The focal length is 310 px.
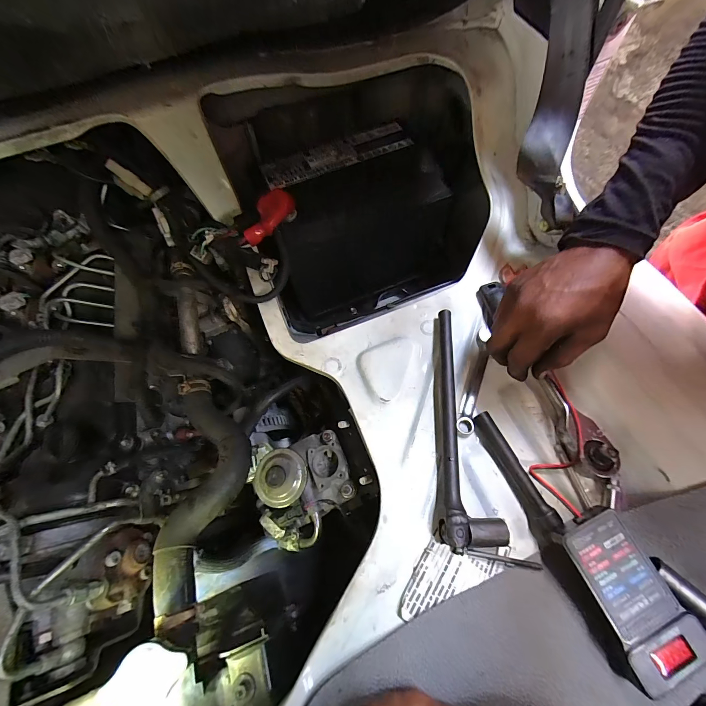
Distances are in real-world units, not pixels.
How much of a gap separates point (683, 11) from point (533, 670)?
120.6 centimetres

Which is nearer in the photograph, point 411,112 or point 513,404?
point 513,404

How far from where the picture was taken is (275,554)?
0.402 m

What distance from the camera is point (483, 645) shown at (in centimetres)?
25.6

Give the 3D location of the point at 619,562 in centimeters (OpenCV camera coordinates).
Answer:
(22.2, 17.4, 25.7)

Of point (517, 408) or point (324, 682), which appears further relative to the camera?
point (517, 408)

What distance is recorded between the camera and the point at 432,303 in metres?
0.415

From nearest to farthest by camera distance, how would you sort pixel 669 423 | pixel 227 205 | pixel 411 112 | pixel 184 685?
pixel 184 685 → pixel 669 423 → pixel 227 205 → pixel 411 112

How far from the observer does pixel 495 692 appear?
244mm

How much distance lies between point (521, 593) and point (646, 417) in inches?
8.49

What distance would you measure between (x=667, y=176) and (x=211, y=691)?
1.859 ft

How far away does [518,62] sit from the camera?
0.396 metres

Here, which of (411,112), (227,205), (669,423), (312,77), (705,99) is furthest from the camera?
(411,112)

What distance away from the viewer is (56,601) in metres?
0.270

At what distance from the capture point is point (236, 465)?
354 mm

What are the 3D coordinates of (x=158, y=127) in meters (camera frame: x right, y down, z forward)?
(-0.219, -0.254, 0.346)

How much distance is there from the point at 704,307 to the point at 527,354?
0.269 meters

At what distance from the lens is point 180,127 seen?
0.355 metres

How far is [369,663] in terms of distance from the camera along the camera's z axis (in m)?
0.253

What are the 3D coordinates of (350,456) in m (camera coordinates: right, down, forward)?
(-0.003, 0.132, 0.390)

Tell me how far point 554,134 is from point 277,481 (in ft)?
1.583

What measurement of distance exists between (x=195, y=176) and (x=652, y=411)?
1.934 ft

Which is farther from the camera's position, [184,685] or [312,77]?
[312,77]
